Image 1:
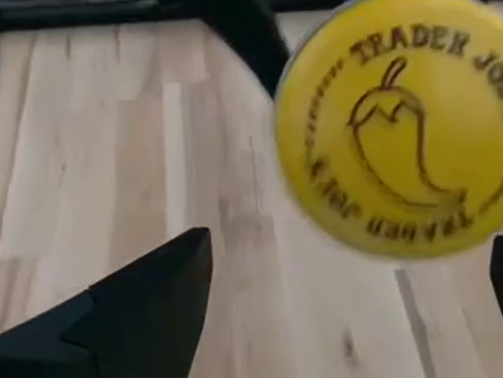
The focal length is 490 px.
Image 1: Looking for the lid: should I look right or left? right
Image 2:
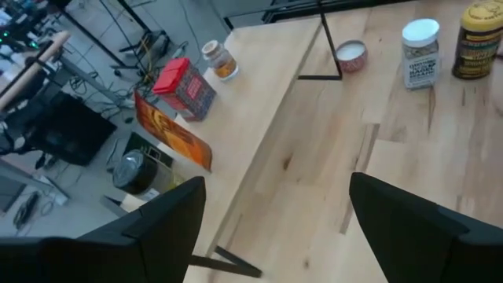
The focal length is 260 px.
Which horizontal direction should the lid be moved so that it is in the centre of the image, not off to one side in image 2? left
